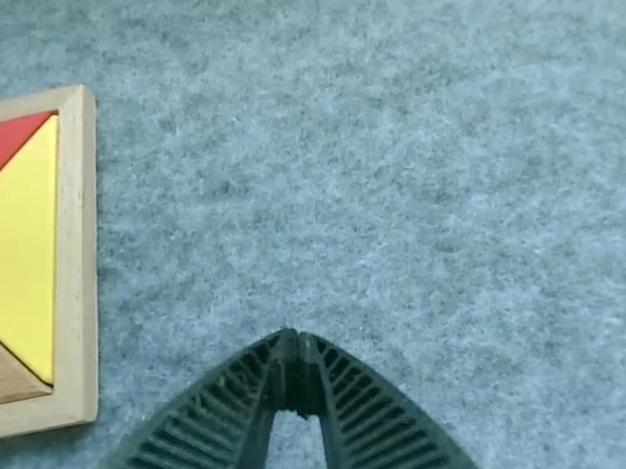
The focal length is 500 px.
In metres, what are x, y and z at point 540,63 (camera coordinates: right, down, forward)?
(0.078, -0.059, 0.172)

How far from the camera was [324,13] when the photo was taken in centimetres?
19.5

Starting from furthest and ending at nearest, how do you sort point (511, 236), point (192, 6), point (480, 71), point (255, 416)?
point (192, 6) → point (480, 71) → point (511, 236) → point (255, 416)

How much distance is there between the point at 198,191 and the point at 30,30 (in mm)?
112

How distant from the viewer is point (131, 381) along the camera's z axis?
0.521ft

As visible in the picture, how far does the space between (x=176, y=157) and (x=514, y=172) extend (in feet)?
0.381

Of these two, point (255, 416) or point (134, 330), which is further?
point (134, 330)

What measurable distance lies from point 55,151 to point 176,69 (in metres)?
0.053

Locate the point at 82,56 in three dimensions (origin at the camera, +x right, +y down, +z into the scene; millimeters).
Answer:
(-92, -71, 208)

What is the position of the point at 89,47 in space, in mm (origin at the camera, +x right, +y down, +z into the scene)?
(-90, -75, 209)

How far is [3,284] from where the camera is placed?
0.166 meters

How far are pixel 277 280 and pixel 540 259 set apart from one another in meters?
0.081

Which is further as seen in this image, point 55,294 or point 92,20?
point 92,20

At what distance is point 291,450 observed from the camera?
143mm

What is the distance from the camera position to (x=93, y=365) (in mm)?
157

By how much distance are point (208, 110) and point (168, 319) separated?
0.077 m

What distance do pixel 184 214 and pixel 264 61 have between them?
6.6cm

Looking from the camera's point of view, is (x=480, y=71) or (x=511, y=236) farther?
(x=480, y=71)

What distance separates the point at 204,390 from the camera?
0.102 metres

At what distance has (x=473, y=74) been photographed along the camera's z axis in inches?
6.90

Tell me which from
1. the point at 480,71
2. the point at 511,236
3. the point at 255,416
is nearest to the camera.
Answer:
the point at 255,416

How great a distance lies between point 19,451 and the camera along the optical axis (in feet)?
0.514

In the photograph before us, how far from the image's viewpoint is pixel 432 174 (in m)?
0.165
